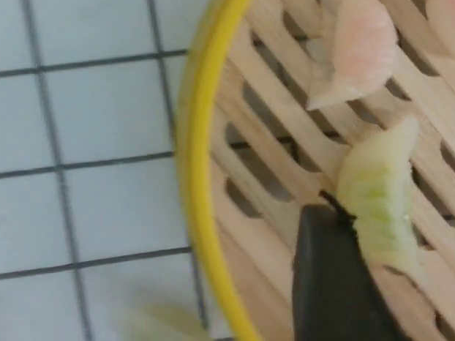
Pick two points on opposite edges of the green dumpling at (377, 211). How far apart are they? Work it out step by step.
Actual span ≈ 5.1 cm
Edge pixels: (376, 129), (379, 263)
Span in the image = √((379 − 376)² + (263 − 129)²) = 134 px
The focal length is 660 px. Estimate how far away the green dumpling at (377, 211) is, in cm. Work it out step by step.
Depth = focal length × actual span ÷ span in the image = 660 × 5.1 ÷ 134 = 25.1 cm
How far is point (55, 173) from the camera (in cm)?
27.2
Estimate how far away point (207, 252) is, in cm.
21.7
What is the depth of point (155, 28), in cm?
26.9
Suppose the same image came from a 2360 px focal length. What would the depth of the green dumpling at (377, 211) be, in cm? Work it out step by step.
Depth = focal length × actual span ÷ span in the image = 2360 × 5.1 ÷ 134 = 89.8 cm
